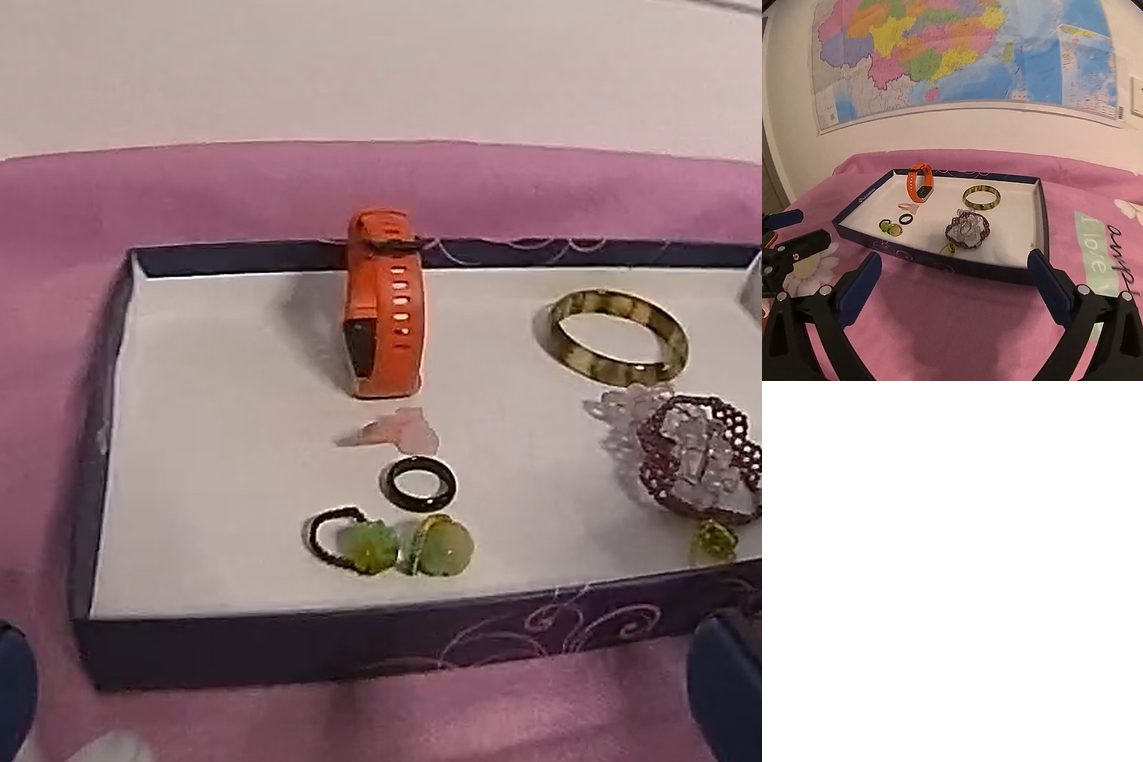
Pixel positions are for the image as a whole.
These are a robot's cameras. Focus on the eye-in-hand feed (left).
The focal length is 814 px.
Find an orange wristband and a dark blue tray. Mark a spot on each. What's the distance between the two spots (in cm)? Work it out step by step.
Orange wristband: pixel (384, 322), depth ~ 26.2 cm
Dark blue tray: pixel (487, 651), depth ~ 20.0 cm
Gap across the image ~ 9.3 cm
Depth gap = 26.2 - 20.0 = 6.2 cm
Straight-line distance = sqrt(gap across the image**2 + depth gap**2) = sqrt(9.3**2 + 6.2**2) = 11.2 cm
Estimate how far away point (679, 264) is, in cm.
35.8
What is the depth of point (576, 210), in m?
0.413
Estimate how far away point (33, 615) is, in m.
0.207
